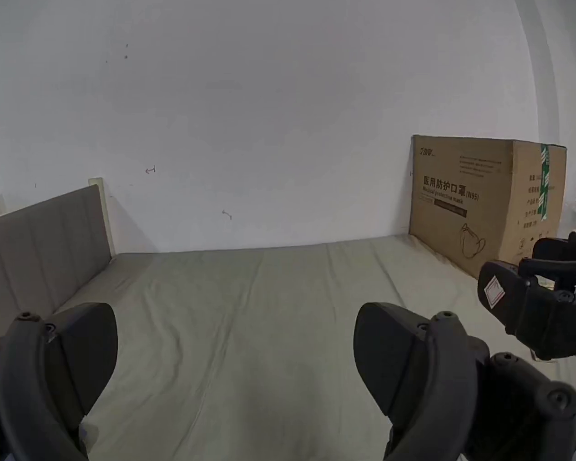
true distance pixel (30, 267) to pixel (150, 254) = 603mm.
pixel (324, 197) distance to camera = 1167mm.
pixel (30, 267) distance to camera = 494mm.
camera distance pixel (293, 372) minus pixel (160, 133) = -428mm.
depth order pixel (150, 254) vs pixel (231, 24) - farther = Pixel (150, 254).
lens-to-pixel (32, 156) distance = 835mm.
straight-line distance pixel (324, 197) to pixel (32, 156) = 1516mm.
